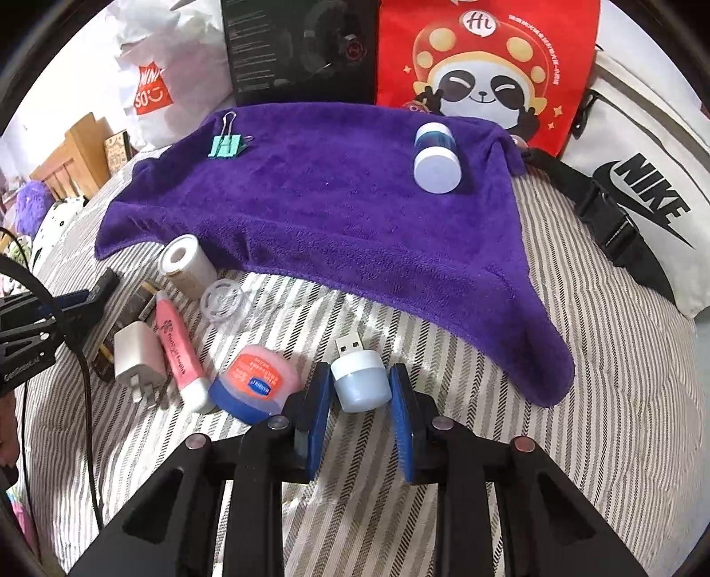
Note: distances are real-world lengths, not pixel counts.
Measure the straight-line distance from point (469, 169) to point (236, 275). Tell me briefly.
approx 21.6 cm
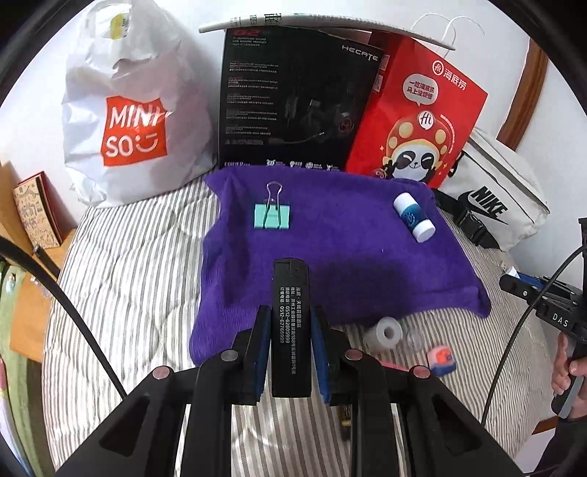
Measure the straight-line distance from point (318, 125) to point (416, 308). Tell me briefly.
approx 28.2 cm
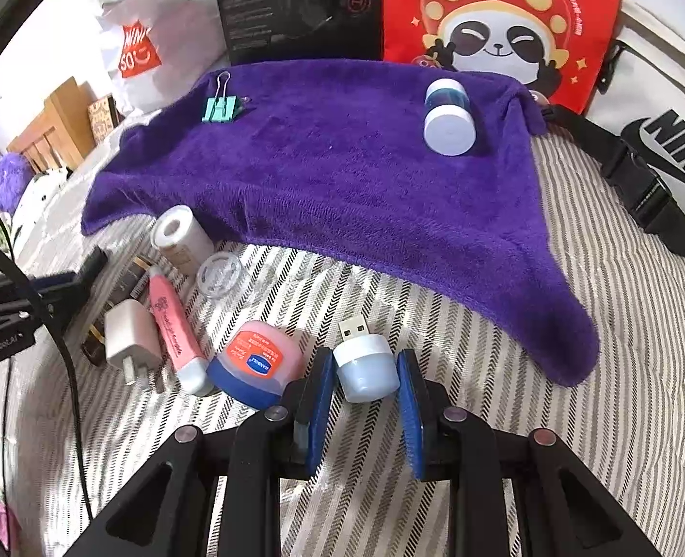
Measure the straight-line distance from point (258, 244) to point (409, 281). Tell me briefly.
approx 8.8 cm
